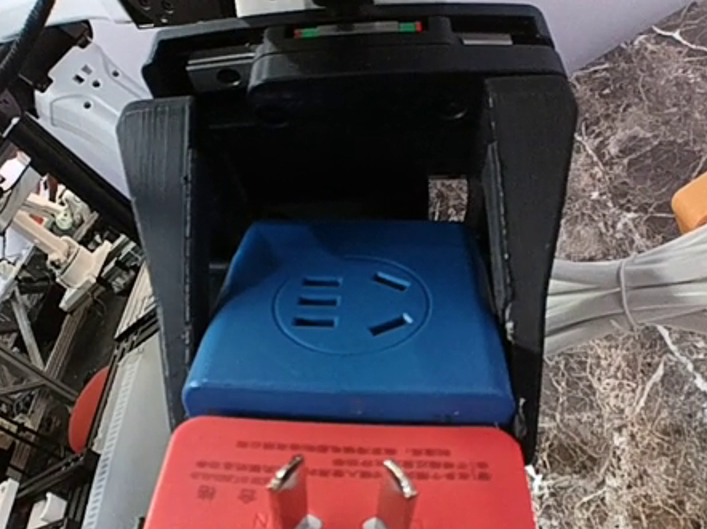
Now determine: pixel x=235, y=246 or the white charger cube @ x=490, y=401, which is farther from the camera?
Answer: White charger cube not found
